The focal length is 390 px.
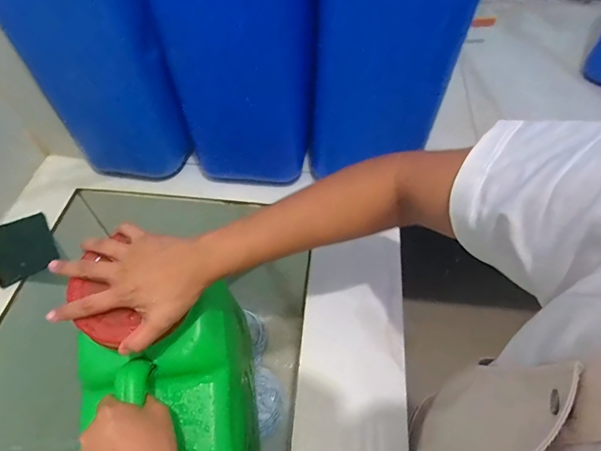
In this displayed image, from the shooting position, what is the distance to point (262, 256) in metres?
0.369

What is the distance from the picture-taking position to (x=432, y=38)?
41.1cm

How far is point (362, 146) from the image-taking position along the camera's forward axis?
53.9cm

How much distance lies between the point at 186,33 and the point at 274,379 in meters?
0.680

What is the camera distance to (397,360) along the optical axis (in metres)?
0.479

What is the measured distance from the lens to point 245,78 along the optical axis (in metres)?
0.499

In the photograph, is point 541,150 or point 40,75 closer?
point 541,150

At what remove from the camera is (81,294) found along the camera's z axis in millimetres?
383

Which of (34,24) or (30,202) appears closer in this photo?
(34,24)

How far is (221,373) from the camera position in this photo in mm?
446

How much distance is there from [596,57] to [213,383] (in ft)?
2.906

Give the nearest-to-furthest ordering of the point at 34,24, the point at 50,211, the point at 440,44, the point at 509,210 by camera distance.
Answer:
the point at 509,210, the point at 440,44, the point at 34,24, the point at 50,211

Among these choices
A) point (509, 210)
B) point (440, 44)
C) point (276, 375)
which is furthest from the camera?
point (276, 375)

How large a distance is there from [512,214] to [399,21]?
0.270 meters

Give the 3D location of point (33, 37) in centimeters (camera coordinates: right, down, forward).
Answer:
(-32.4, -22.9, 46.7)

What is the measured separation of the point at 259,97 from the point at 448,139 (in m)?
0.328

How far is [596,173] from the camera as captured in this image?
7.82 inches

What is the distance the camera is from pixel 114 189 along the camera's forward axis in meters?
0.643

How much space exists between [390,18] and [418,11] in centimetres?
2.8

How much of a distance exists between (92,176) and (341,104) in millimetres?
435

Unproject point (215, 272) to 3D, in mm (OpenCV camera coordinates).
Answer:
(-82, 45, 369)

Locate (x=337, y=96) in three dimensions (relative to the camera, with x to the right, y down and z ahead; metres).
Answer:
(0.047, -0.164, 0.495)

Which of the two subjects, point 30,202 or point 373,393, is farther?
point 30,202
